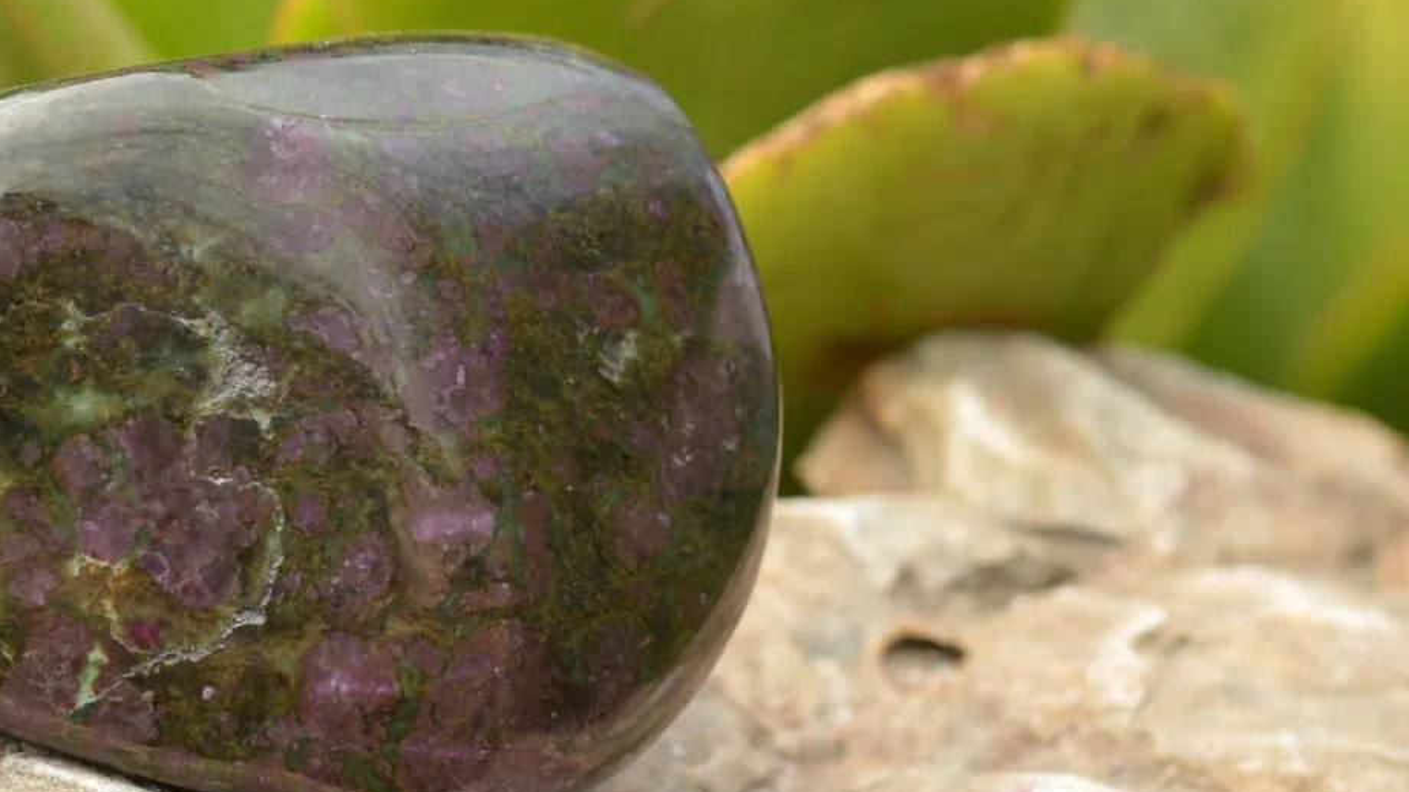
**Find the distance between the green succulent leaf at pixel (974, 204) and the camera. (Unit: millimetres) Just the number.**
217

**Any idea how far the polished stone at pixel (294, 422) is from the point at (451, 437)? (Unit: millimetres) Just the number.**
8

**Please report the distance between the lens and the polished stone. (Unit: millimetres) Just the number.**
172

